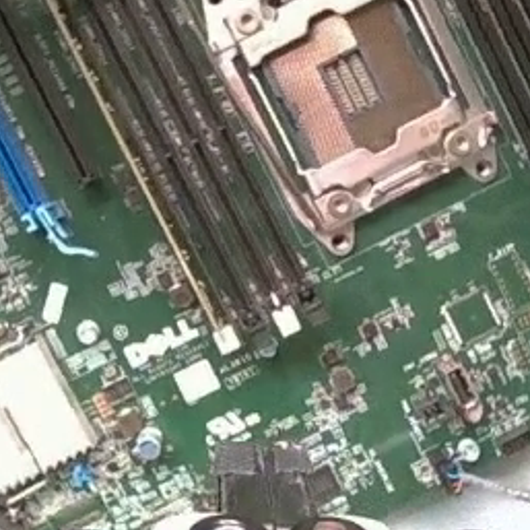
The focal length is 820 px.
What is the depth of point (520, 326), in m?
0.29
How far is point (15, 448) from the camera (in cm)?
28.1
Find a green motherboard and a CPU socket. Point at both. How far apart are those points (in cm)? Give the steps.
Green motherboard: pixel (174, 250), depth ≈ 28.6 cm
CPU socket: pixel (339, 60), depth ≈ 28.2 cm
Offset across the image ≈ 8.7 cm
Depth offset = 28.6 - 28.2 = 0.4 cm
Straight-line distance = √(offset across the image² + depth offset²) = √(8.7² + 0.4²) = 8.7 cm
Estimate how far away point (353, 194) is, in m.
0.28
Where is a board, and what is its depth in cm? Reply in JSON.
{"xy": [473, 277], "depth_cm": 28.8}
